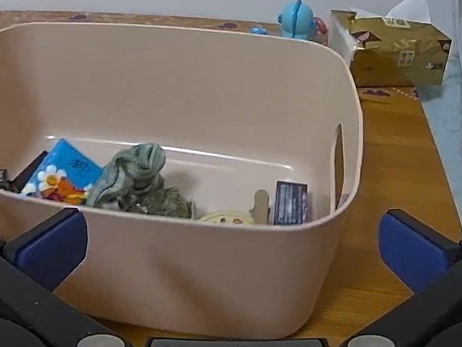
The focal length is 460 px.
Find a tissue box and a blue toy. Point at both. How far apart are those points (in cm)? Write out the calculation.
Tissue box: pixel (388, 53), depth ≈ 51.1 cm
Blue toy: pixel (296, 19), depth ≈ 58.8 cm
Gap across the image ≈ 11.2 cm
Depth gap = 58.8 - 51.1 = 7.7 cm
Distance = sqrt(gap across the image^2 + depth gap^2) = sqrt(11.2^2 + 7.7^2) = 13.6 cm
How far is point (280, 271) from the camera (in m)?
0.202
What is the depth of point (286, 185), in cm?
34.8
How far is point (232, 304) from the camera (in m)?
0.221
